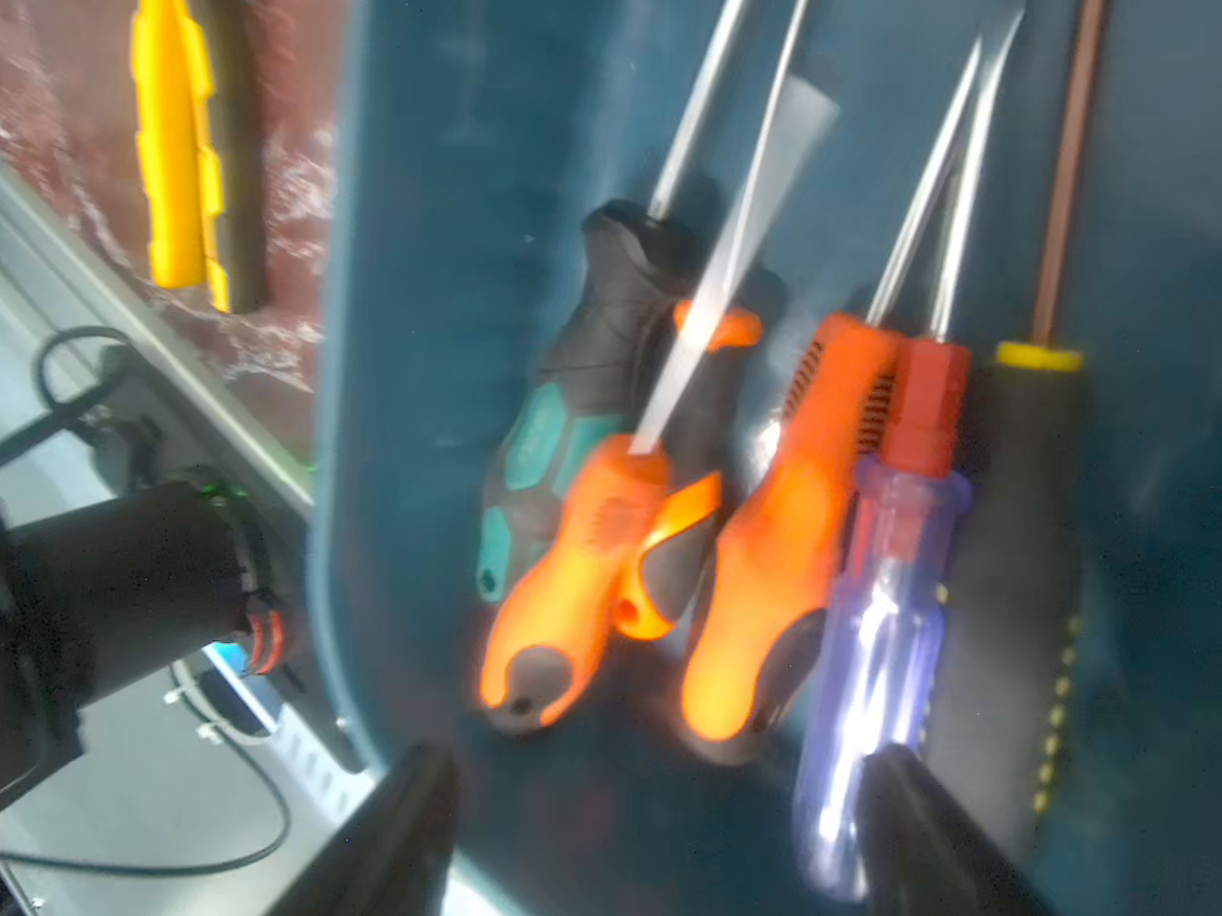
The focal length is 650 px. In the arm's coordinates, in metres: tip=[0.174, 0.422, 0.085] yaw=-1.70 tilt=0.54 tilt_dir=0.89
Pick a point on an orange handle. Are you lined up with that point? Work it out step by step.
Orange handle: pixel (549, 633)
Going straight down, the gripper lands at: (759, 625)
Gap right in the picture: about -0.044 m
Gap up in the picture: about -0.007 m
Picture right, in the arm's axes = (cos(yaw), sin(yaw)) = (cos(-1.70), sin(-1.70)) = (-0.129, -0.992)
Picture up, in the arm's axes = (-sin(yaw), cos(yaw)) = (0.992, -0.129)
Move = gap right * picture right + gap up * picture up = -0.044 * (-0.129, -0.992) + (-0.007) * (0.992, -0.129) = (-0.001, 0.045) m
Target = tip + move = (0.174, 0.422) + (-0.001, 0.045) = (0.173, 0.467) m
Distance to move = sqrt((-0.001)^2 + 0.045^2) = 0.045 m
Lined up (within 0.02 m)? 0.045 >= 0.02, so no
